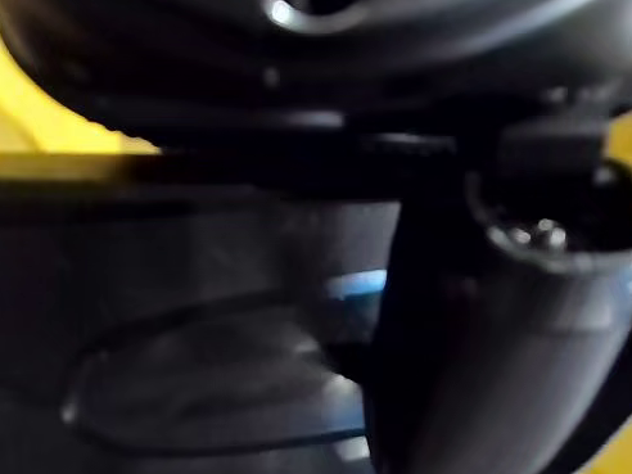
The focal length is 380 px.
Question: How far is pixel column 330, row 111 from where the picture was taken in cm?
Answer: 5.2

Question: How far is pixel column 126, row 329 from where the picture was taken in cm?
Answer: 7.6

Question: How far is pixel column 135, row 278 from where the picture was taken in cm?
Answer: 7.3

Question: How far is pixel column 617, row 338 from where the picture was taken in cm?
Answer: 4.1

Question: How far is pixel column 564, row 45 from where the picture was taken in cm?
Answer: 4.8

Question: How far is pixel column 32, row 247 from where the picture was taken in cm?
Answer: 6.6

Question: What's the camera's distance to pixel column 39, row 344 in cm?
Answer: 7.0

